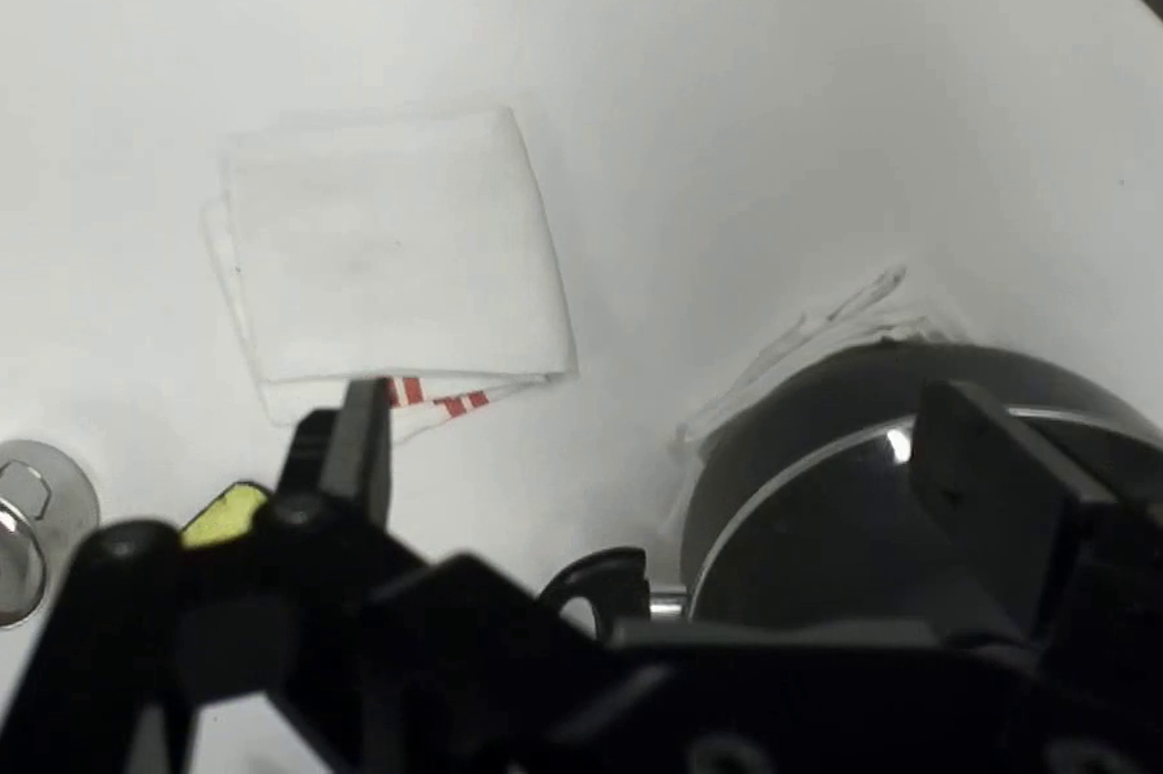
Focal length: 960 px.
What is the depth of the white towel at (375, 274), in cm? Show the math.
Real span ≈ 18.6 cm
Opposite edges: (231, 309), (546, 234)
Span in the image = √((546 - 231)² + (309 - 234)²) = 324 px
Depth = focal length · real span / span in the image = 960 · 18.6 / 324 = 55.1 cm
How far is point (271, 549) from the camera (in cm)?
10.9
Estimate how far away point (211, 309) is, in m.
0.55
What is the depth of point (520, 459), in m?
0.55
